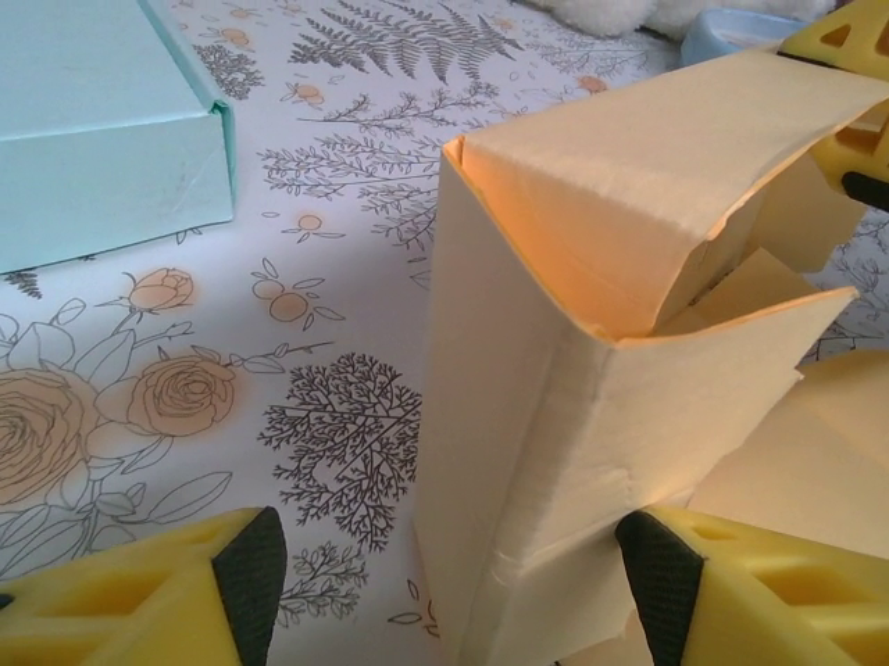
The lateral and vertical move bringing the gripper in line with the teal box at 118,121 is 4 inches to the left and 2 inches up.
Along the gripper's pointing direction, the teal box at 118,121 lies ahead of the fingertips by 4 inches.
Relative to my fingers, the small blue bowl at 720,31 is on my right.
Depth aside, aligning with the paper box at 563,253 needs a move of 1 inch to the right and 2 inches up.
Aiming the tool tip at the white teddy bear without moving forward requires 4 inches to the right and 4 inches up.
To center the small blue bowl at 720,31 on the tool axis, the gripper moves 7 inches to the right and 4 inches up.
